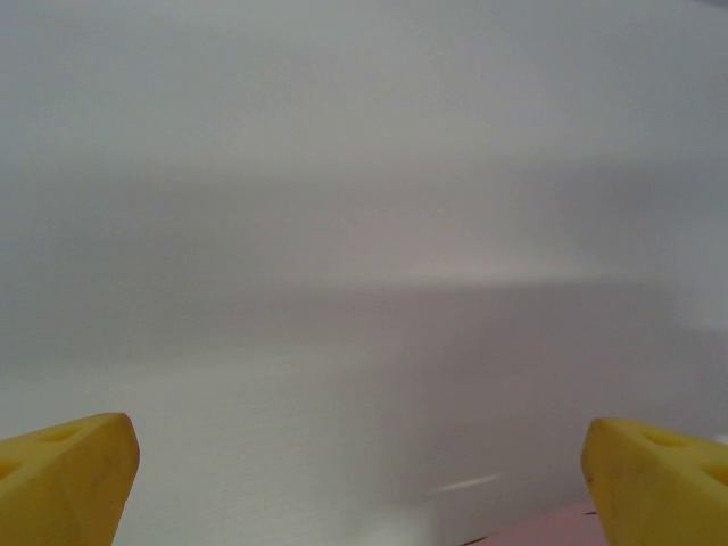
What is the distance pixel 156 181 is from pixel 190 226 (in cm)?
3.2

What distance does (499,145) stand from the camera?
0.350m

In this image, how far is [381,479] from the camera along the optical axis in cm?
23.2

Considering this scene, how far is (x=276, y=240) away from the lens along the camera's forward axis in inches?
10.14

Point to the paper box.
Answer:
[546, 530]

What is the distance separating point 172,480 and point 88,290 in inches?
3.88

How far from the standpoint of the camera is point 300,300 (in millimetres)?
250

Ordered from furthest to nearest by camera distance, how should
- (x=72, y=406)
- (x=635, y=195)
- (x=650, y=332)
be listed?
(x=635, y=195) → (x=650, y=332) → (x=72, y=406)

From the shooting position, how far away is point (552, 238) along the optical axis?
13.20 inches

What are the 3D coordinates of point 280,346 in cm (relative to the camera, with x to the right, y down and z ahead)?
(-4.3, 3.9, 23.7)

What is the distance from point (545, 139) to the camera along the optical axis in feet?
1.220

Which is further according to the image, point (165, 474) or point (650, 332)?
point (650, 332)

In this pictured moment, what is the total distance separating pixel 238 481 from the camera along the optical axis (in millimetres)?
209

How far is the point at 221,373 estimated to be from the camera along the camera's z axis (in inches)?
8.77

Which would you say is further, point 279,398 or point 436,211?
point 436,211

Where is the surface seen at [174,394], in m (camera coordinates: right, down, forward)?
(-0.089, 0.058, 0.212)

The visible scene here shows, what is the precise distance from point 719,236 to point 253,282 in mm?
430

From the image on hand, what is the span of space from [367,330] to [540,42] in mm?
341
